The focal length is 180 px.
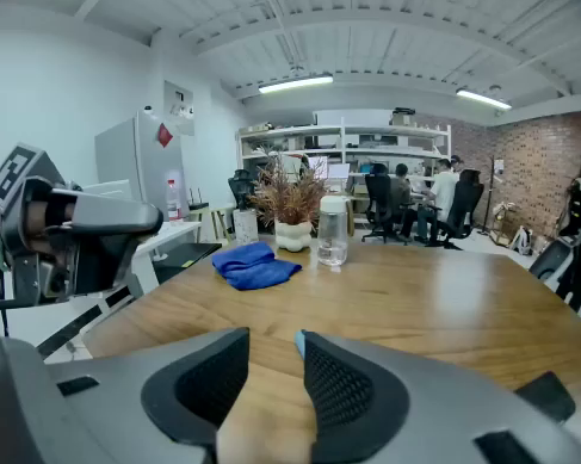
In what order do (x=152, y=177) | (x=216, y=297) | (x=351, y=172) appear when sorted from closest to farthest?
(x=216, y=297) < (x=152, y=177) < (x=351, y=172)

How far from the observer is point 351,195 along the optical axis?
2964mm

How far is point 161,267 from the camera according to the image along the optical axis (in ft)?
3.062

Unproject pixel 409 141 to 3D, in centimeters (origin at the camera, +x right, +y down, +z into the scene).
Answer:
(271.2, -208.1, 349.3)

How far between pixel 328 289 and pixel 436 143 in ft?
12.574

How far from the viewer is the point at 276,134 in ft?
10.045

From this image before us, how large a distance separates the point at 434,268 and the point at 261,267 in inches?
16.47

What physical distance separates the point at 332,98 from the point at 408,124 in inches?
59.48

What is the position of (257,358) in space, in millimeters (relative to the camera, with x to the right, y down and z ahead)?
(-40, 155, 188)

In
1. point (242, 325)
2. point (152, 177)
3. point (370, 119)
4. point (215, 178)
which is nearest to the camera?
point (242, 325)

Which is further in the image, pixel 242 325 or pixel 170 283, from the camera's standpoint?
pixel 170 283

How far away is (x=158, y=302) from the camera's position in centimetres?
28.0

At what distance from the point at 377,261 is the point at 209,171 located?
8.192 feet

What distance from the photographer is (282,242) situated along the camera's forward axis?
505 mm

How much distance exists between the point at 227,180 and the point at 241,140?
0.927m

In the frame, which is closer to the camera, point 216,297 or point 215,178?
point 216,297

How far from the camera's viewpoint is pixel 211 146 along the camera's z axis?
2348 mm

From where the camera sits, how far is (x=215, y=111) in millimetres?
2351

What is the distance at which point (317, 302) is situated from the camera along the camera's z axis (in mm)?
292

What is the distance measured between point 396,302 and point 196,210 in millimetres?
1894

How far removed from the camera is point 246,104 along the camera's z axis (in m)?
3.345

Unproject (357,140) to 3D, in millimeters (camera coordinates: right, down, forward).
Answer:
(1264, -1739, 3131)

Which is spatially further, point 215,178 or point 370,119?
point 370,119
